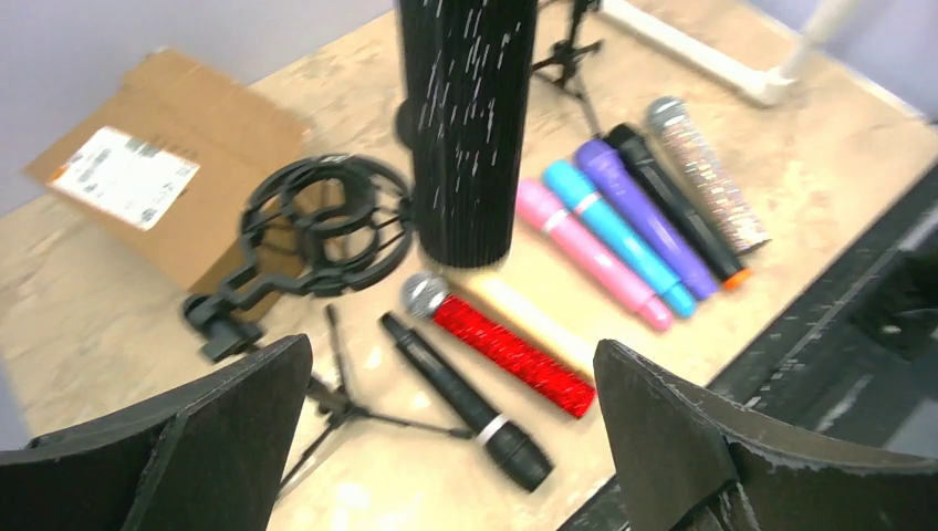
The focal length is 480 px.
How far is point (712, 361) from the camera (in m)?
0.520
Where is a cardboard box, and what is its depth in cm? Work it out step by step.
Location: (160, 165)
Opposite edges: (117, 237), (233, 80)
Apparent size = √((233 - 117)² + (237 - 80)²) = 195 px
Physical size ≈ 19.3 cm
Depth = focal length · physical size / apparent size = 480 · 19.3 / 195 = 47.5 cm
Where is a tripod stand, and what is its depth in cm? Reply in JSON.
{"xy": [564, 58], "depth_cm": 61.4}
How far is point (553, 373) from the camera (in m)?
0.481
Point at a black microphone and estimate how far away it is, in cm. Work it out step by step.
Location: (512, 448)
Opposite edges: (388, 312), (541, 482)
Apparent size = √((541 - 388)² + (482 - 312)²) = 229 px
Physical size ≈ 23.2 cm
Depth = focal length · physical size / apparent size = 480 · 23.2 / 229 = 48.6 cm
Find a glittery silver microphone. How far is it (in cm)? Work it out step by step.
Location: (688, 149)
Opposite edges: (656, 99), (753, 250)
Apparent size = √((753 - 656)² + (250 - 99)²) = 179 px
Physical size ≈ 22.7 cm
Depth = focal length · physical size / apparent size = 480 · 22.7 / 179 = 60.9 cm
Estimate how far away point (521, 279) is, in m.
0.562
